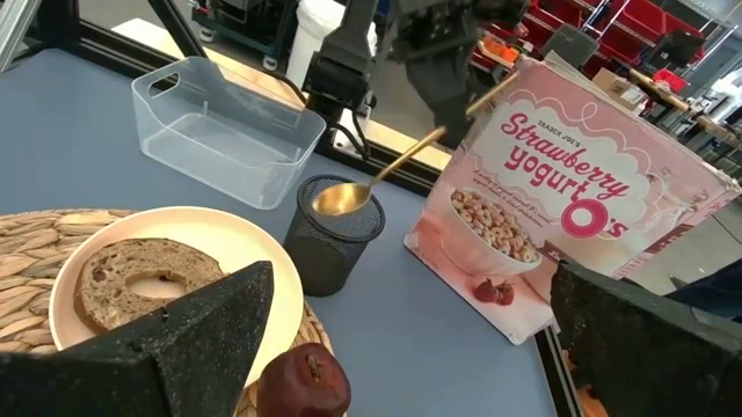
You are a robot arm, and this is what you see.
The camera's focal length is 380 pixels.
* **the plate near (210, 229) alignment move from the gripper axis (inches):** 6.6 left / 3.5 down
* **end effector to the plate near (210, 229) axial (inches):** 9.4
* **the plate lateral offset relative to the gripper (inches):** 6.6 left
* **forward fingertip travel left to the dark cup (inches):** 8.3
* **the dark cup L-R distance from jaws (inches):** 2.1 left
